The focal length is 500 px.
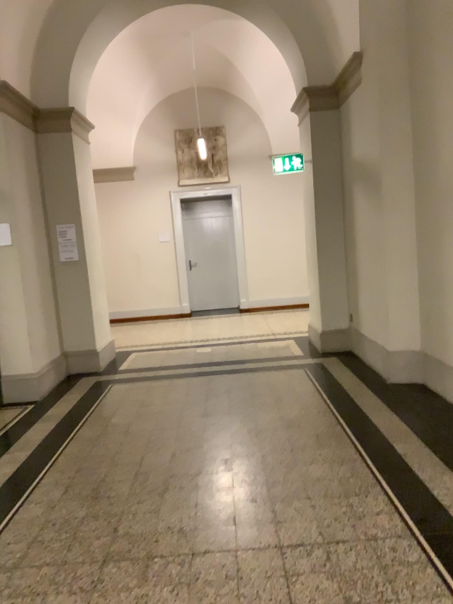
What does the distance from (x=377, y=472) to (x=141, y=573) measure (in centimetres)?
146

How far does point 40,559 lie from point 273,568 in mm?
1072

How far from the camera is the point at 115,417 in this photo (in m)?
4.18

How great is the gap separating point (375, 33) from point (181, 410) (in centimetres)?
365

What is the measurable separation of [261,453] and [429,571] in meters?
1.37

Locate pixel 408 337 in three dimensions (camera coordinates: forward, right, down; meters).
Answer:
(4.55, 1.66, 0.38)

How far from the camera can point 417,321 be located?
446 centimetres

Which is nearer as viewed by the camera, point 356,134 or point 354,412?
point 354,412

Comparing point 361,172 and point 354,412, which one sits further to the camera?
point 361,172

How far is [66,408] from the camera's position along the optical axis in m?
4.50

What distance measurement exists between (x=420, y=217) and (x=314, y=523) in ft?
9.26

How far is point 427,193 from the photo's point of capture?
4.07 meters

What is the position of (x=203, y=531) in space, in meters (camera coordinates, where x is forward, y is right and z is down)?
(2.45, -0.11, 1.15)

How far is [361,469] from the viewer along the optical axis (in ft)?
9.68

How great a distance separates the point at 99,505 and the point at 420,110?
3.69m

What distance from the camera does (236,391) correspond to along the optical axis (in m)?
4.67

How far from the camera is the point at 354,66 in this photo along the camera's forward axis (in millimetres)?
4941

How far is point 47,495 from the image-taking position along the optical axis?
2918 millimetres

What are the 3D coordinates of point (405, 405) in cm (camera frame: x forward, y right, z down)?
(394, 141, 86)

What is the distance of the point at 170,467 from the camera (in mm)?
3160
